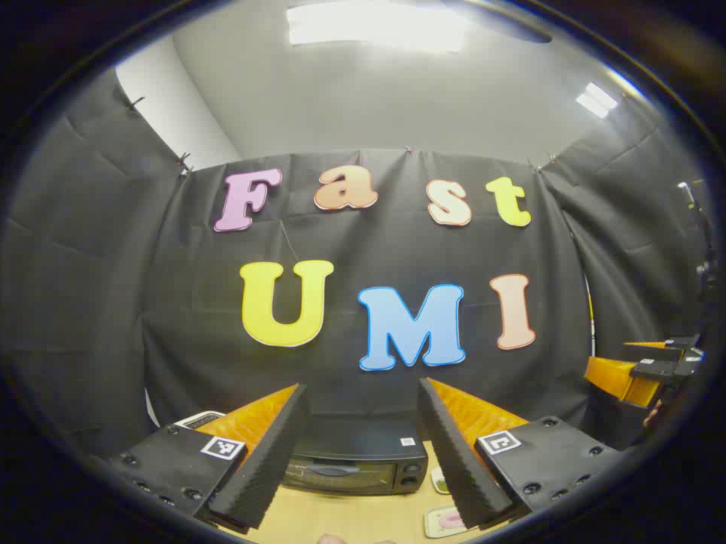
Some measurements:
Prompt: The spot at 341,391 nearer to the lens than the spot at 327,103?
Response: Yes

Prompt: What's the additional depth of the spot at 444,130 compared with the spot at 466,368? A rough figure will do. Reply in plain English.
Response: 133cm farther.

Prompt: Which one is closer up, the spot at 374,324 or the spot at 367,193? Reply in plain English.
Response: The spot at 374,324 is closest.

Prompt: Can you tell how far the spot at 250,314 is from the camera? A rough figure will do. Reply in plain English.
Response: It's roughly 79cm from the lens.

Prompt: I'm wondering how far the spot at 341,391 is from the spot at 466,368. A rough figure will do. Reply in plain English.
Response: Around 44cm, point to point.

Prompt: Not the pixel distance, the real one: how far is the spot at 367,193 from the spot at 374,324? A rough figure will do. Reply in plain English.
Response: Roughly 64cm.

